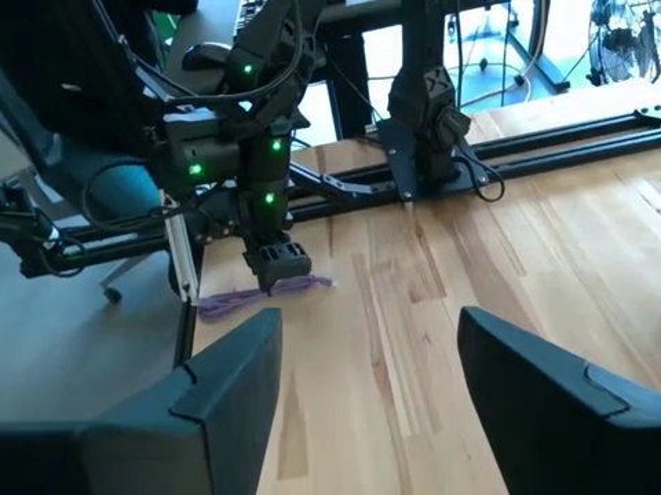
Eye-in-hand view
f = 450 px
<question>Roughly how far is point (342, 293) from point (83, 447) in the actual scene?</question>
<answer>approximately 53.0 cm</answer>
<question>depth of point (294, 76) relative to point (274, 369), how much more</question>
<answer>approximately 32.9 cm</answer>
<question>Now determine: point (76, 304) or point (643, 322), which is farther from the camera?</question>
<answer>point (76, 304)</answer>
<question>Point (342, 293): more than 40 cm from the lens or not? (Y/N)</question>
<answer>Y</answer>
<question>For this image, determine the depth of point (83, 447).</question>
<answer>approximately 3.5 cm</answer>
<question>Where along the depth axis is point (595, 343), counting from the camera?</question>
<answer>approximately 46.0 cm</answer>
